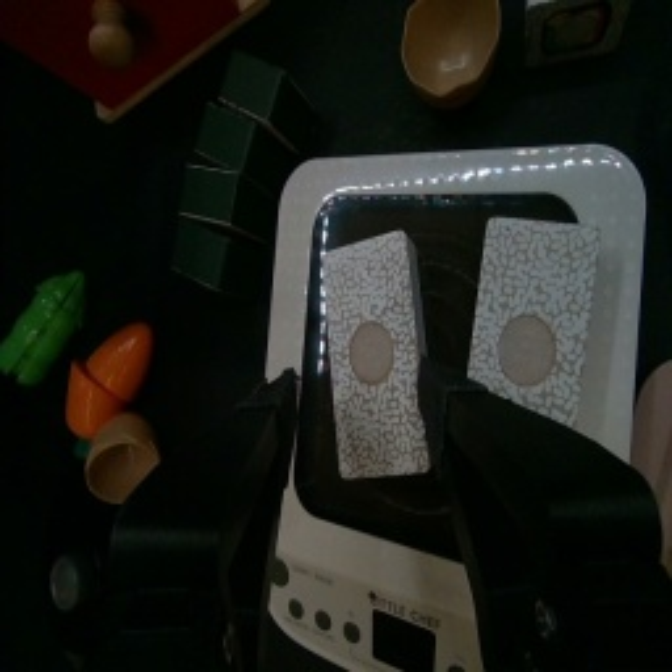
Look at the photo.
Question: How far is pixel (x=232, y=476) from me, looking through this camera?
A) 0.010m B) 0.020m C) 0.041m D) 0.082m
Answer: D) 0.082m

Question: distance from camera to the white scale at pixel (x=620, y=316)?
A) 0.083m B) 0.148m C) 0.047m
Answer: B) 0.148m

Question: Report the depth value at pixel (x=573, y=381).
A) 0.096m B) 0.136m
Answer: B) 0.136m

Question: Could you work out the distance between the white scale at pixel (x=620, y=316) and pixel (x=237, y=444)?
A) 0.018m B) 0.035m C) 0.139m D) 0.070m
Answer: C) 0.139m

Question: What's the distance from my viewpoint to pixel (x=266, y=552)?
A) 0.050m B) 0.503m C) 0.233m D) 0.108m
Answer: D) 0.108m

Question: Tell me the distance from the viewpoint to pixel (x=547, y=639).
A) 0.073m B) 0.035m C) 0.315m D) 0.152m
Answer: A) 0.073m

